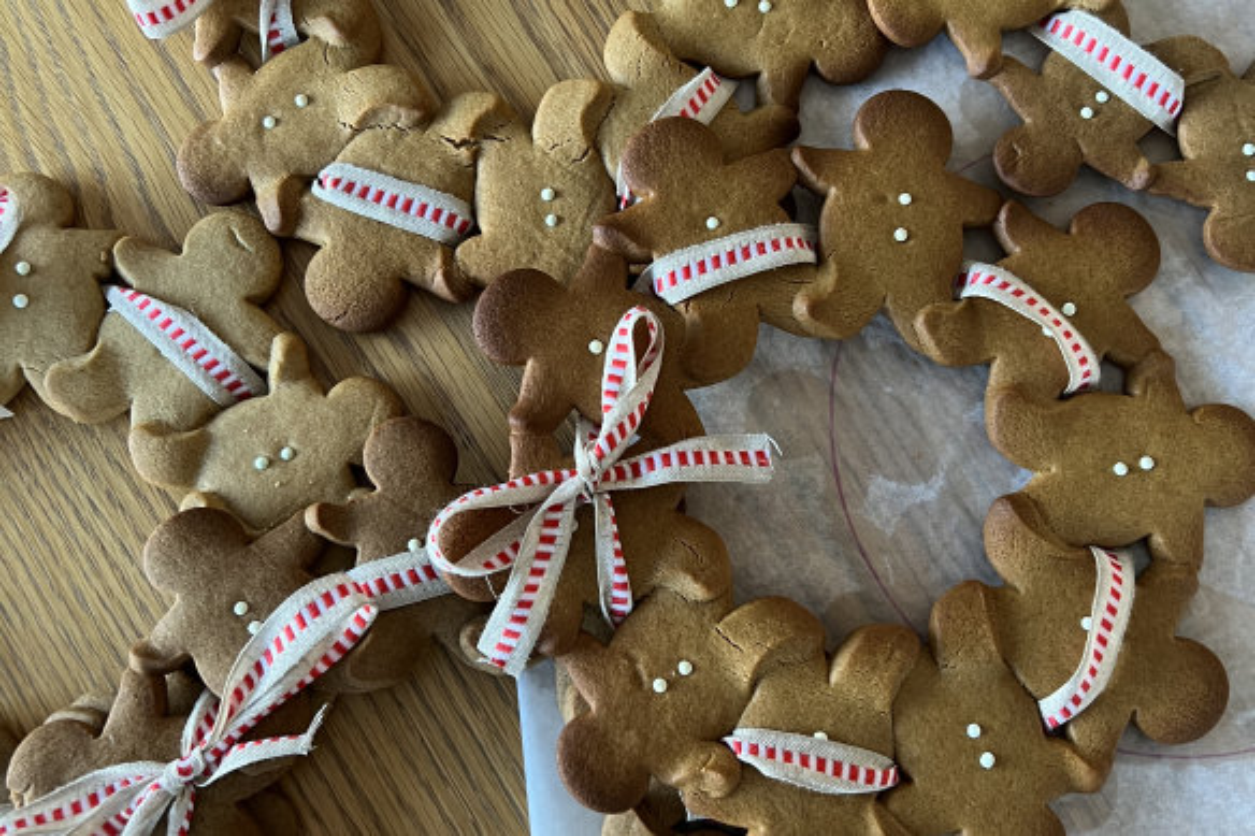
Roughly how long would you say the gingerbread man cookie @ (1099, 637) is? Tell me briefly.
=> Looks like 9.1 cm.
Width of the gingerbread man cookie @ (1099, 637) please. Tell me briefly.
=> Probably around 5.7 cm.
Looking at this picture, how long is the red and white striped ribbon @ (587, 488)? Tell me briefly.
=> close to 10.8 cm
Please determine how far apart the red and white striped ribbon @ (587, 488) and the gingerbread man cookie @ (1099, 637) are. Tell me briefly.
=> Straight line: 15.9 cm.
